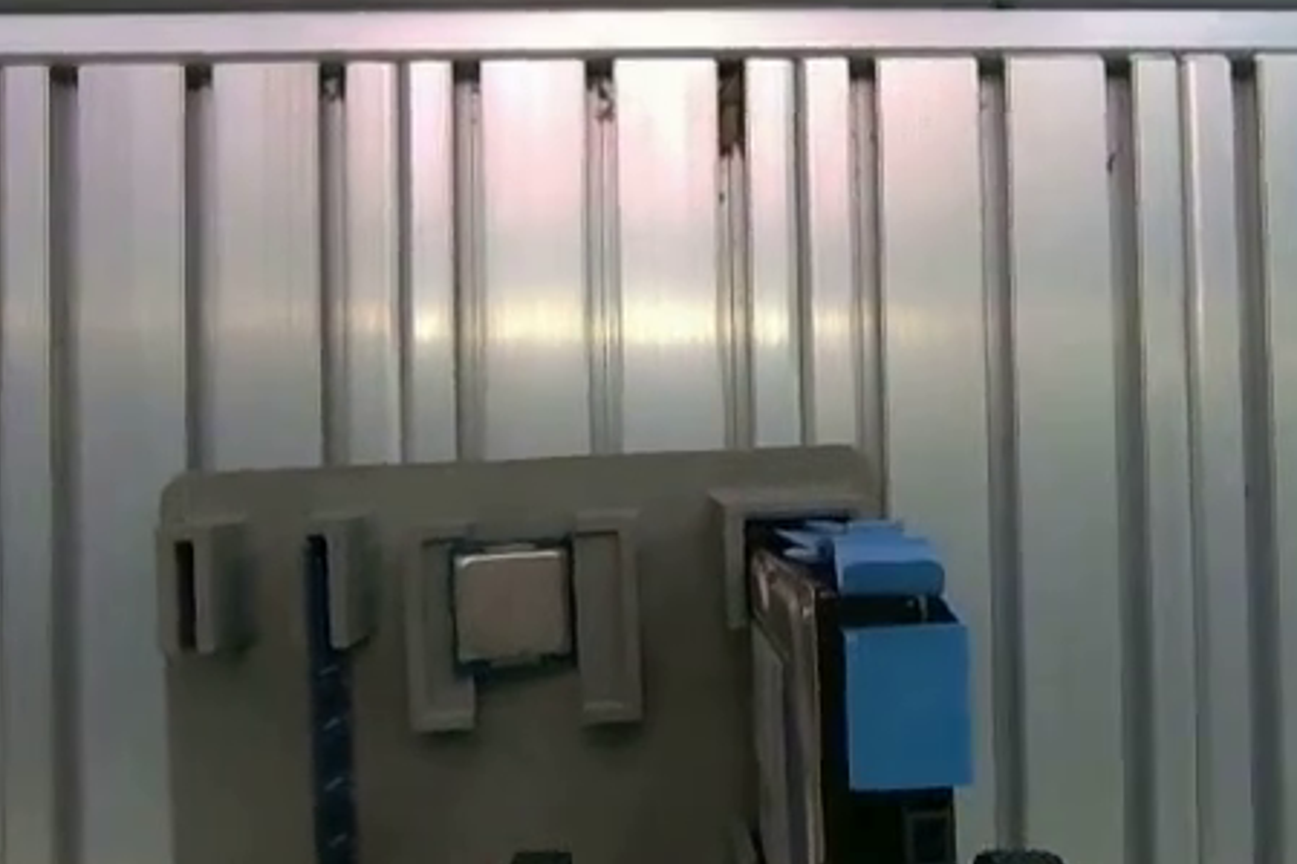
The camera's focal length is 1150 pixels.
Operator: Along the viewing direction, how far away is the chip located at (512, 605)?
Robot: About 323 mm
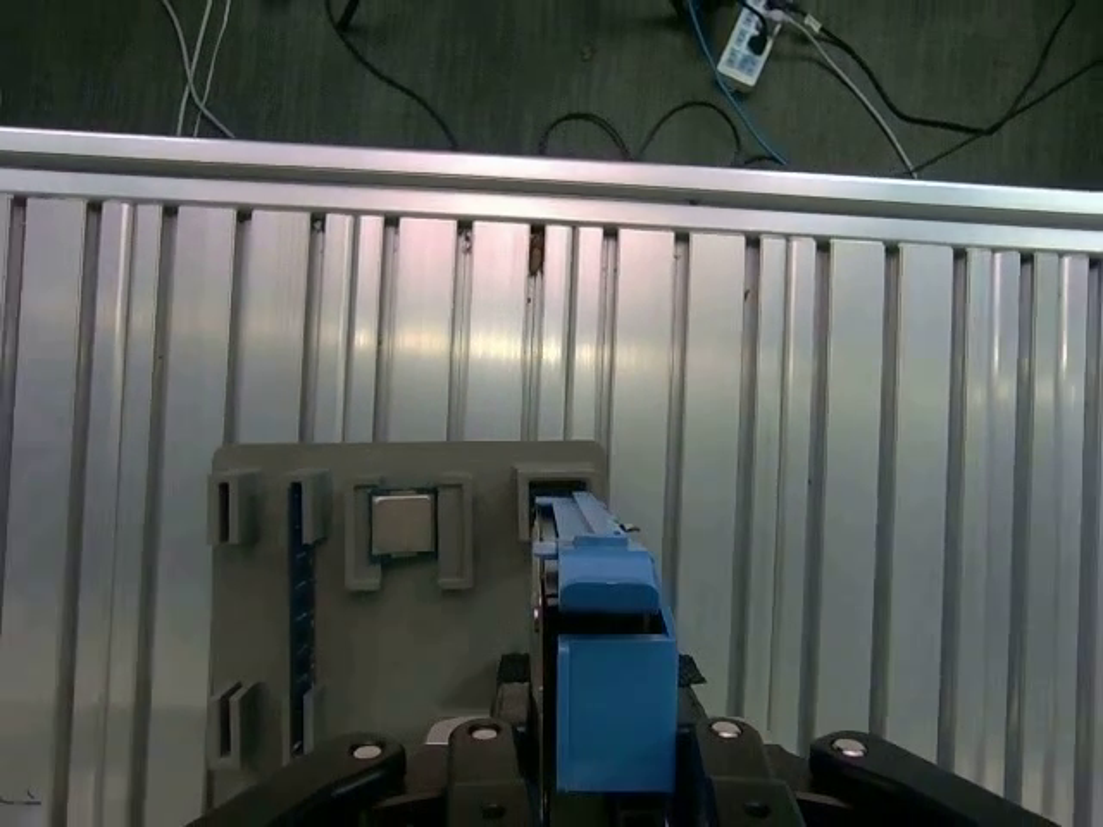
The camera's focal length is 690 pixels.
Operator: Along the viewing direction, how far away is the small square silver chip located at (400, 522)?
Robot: About 350 mm
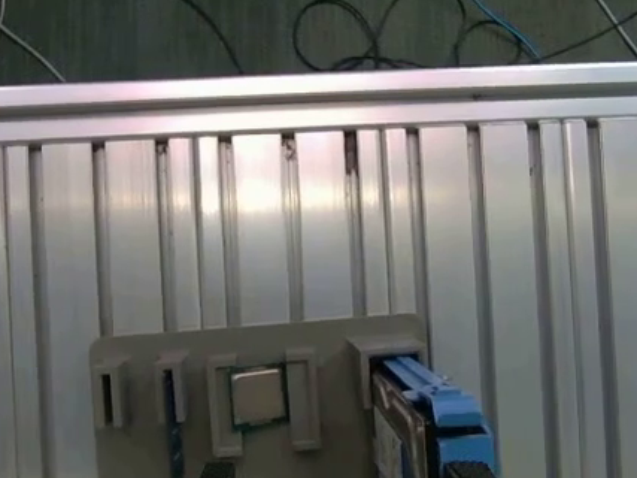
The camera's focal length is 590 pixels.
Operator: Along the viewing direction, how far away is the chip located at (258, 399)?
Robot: About 355 mm
